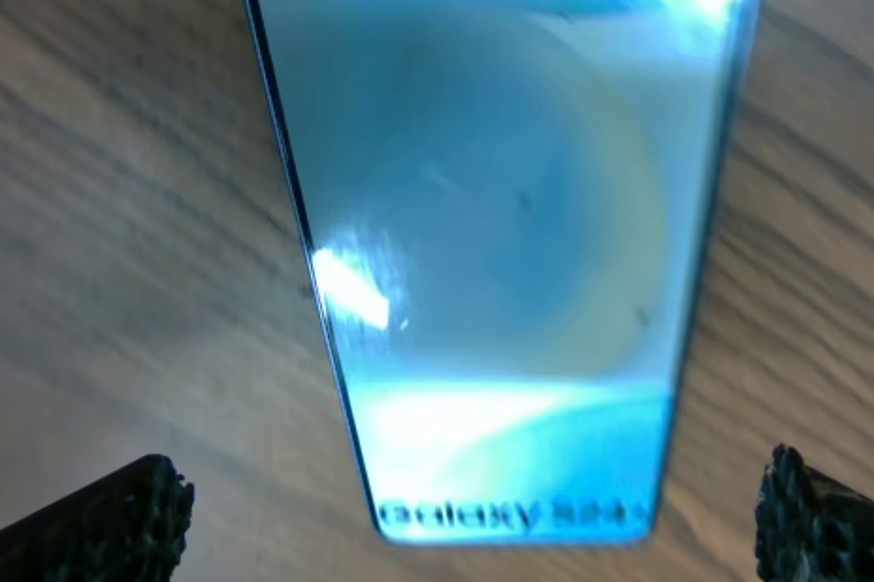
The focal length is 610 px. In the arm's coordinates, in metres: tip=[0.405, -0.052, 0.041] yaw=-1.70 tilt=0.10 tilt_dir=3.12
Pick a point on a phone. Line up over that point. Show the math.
Phone: pixel (501, 68)
Spot straight below the gripper: (474, 343)
Offset right in the image ≈ 0.004 m
Offset up in the image ≈ 0.056 m
Image right, in the arm's axes = (cos(yaw), sin(yaw)) = (cos(-1.70), sin(-1.70)) = (-0.129, -0.992)
Image up, in the arm's axes = (-sin(yaw), cos(yaw)) = (0.992, -0.129)
Move = offset right × image right + offset up × image up = 0.004 × (-0.129, -0.992) + 0.056 × (0.992, -0.129) = (0.055, -0.011) m
New position = tip + move = (0.405, -0.052) + (0.055, -0.011) = (0.460, -0.063) m
Distance to move = √(0.055² + (-0.011)²) = 0.056 m
Already lined up (within 0.02 m)? 0.056 ≥ 0.02, so no
